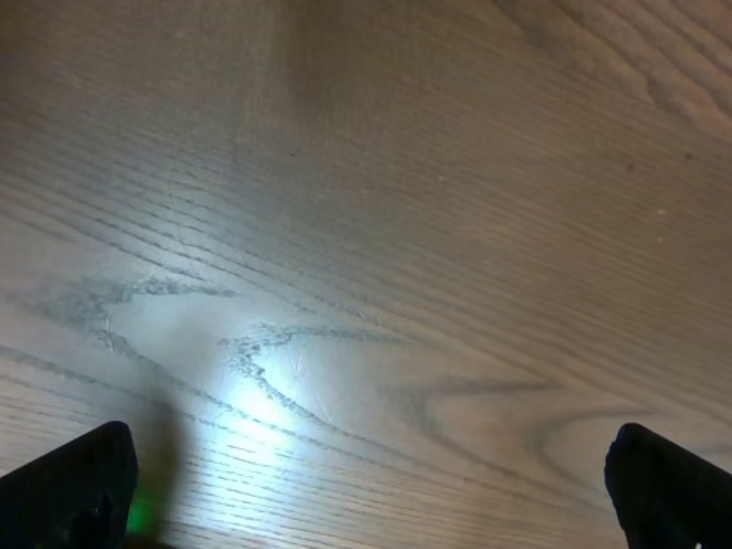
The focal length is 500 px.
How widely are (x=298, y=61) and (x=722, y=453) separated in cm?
41.2

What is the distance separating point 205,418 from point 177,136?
0.542 ft

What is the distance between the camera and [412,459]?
1.093 feet

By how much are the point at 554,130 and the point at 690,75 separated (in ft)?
0.28

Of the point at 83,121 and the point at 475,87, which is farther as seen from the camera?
the point at 475,87

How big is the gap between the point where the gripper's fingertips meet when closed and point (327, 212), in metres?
0.19

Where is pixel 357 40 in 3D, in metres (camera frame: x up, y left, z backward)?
(0.118, 0.004, -0.249)

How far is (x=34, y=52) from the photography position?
0.755 feet

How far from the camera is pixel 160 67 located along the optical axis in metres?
0.24

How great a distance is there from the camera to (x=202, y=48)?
24.0cm

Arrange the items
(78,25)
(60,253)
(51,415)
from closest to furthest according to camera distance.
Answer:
(78,25)
(60,253)
(51,415)

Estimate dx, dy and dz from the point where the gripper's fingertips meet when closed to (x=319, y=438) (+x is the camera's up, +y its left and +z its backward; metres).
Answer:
(-0.071, 0.030, -0.222)

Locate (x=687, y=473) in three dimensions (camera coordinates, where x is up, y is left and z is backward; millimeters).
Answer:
(-29, -47, -72)

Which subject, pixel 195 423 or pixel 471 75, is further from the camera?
pixel 195 423

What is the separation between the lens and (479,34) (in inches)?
10.11

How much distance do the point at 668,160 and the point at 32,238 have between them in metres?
0.36

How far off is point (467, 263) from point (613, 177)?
0.10m

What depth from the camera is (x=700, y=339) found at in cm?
33.8

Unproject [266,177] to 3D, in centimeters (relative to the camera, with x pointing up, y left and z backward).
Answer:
(5.1, 5.3, -26.3)

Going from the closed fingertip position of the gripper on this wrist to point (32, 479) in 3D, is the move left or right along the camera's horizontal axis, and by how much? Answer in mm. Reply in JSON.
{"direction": "left", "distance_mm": 47}

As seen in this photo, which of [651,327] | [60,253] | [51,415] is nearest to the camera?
[60,253]

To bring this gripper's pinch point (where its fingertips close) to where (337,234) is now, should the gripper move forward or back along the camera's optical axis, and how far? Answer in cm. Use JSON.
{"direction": "forward", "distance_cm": 18.3}

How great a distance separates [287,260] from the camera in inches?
10.97

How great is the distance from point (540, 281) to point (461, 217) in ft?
0.22

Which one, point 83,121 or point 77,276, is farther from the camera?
point 77,276

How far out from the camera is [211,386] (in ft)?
0.97

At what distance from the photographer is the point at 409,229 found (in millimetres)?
283
